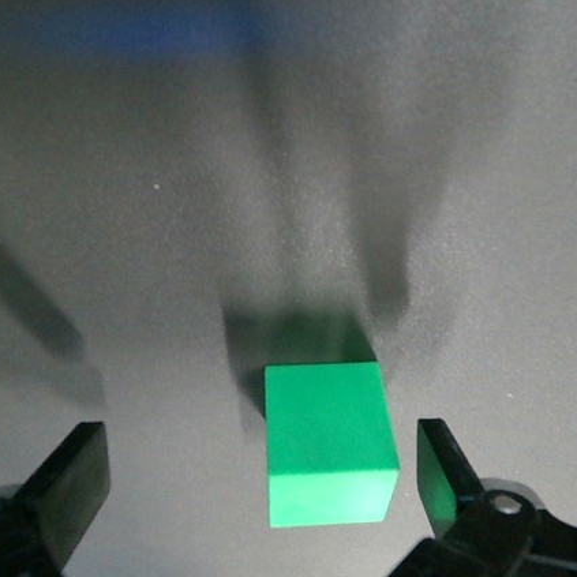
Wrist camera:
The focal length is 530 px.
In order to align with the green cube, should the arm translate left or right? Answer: Right.
